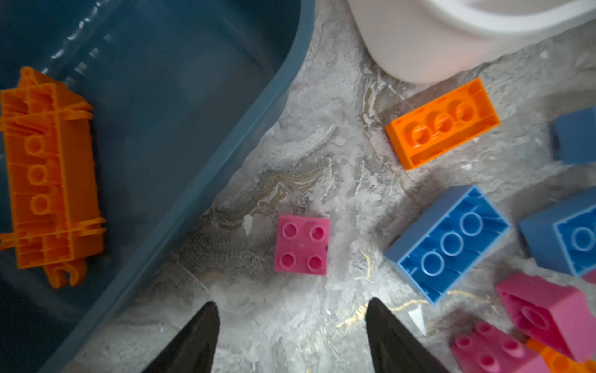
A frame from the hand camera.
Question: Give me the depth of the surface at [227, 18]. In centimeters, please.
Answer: 14.0 centimeters.

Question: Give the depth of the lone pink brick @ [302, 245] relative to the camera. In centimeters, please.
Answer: 12.5 centimeters.

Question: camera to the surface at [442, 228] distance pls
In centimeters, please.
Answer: 13.1 centimeters.

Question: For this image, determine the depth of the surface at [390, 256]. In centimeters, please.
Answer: 13.1 centimeters.

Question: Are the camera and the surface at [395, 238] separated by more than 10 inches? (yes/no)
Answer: No.

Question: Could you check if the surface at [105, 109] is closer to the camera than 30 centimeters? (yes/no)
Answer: Yes.

